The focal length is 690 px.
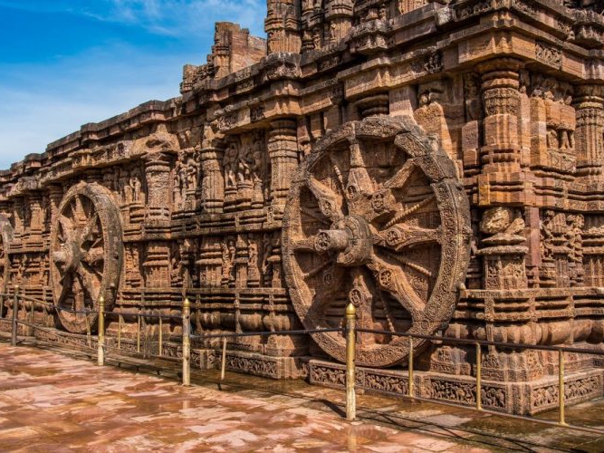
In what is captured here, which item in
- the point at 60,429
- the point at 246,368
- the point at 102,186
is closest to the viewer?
the point at 60,429

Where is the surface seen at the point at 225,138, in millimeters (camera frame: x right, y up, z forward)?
(-1262, 1465, 11412)

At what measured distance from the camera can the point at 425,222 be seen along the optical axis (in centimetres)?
797

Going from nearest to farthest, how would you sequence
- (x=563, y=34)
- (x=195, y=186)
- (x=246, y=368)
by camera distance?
(x=563, y=34)
(x=246, y=368)
(x=195, y=186)

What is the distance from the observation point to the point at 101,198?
14140mm

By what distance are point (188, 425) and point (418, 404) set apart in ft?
8.26

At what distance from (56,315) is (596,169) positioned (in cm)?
1232

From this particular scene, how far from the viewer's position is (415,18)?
26.9 feet

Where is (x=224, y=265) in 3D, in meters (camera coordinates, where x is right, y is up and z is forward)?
(-1.28, -0.65, 11.30)

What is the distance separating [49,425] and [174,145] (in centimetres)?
693

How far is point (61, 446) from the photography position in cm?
611

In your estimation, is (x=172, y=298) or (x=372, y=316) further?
(x=172, y=298)

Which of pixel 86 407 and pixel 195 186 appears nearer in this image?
pixel 86 407

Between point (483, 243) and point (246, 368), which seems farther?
point (246, 368)

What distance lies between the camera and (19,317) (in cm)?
1819

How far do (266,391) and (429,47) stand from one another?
4.56m

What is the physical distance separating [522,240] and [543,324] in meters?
0.98

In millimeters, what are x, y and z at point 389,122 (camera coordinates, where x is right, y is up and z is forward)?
(1049, 1239, 8221)

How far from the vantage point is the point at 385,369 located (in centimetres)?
803

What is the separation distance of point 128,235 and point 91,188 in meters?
1.65

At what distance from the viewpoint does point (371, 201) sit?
845 centimetres

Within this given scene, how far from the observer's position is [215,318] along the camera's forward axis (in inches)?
437

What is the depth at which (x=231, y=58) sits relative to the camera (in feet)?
45.9
